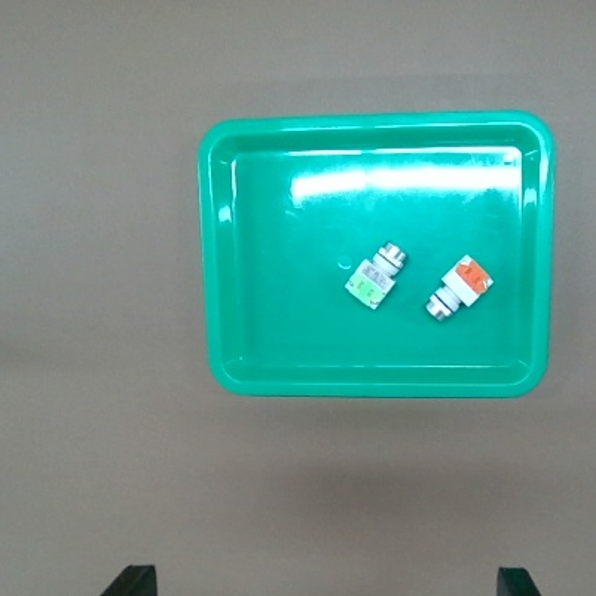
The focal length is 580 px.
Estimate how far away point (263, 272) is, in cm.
58.2
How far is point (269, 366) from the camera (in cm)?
59.7
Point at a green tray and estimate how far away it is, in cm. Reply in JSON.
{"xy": [303, 196], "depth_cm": 56.6}
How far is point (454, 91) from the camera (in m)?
0.538
